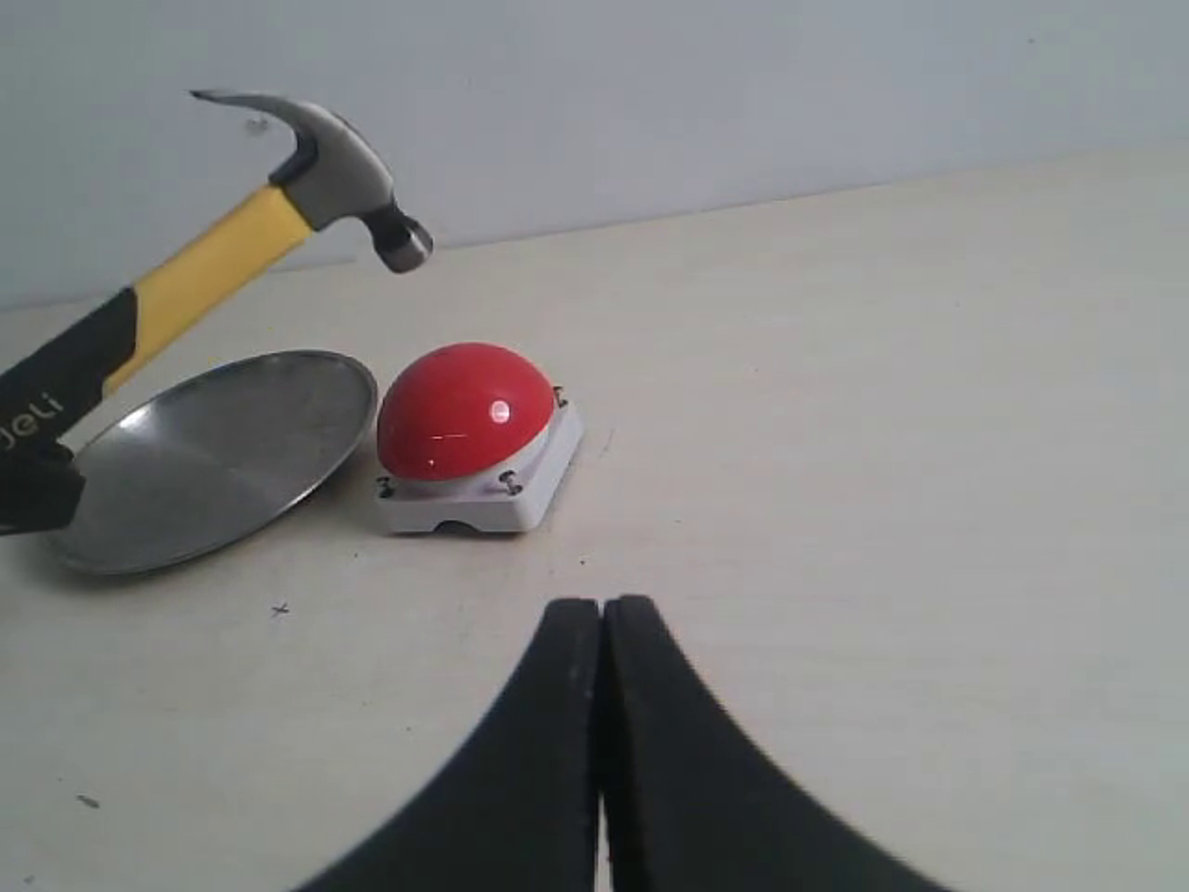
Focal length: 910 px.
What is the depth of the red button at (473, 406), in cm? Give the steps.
Physical size ≈ 8.7 cm
Endpoints: (378, 426), (551, 391)
Size in pixels = √((551 − 378)² + (426 − 391)²) = 177 px
Depth = focal length × physical size ÷ size in pixels = 910 × 8.7 ÷ 177 = 44.7 cm
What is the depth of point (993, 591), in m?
0.351
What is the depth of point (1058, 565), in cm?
35.3
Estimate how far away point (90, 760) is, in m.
0.394
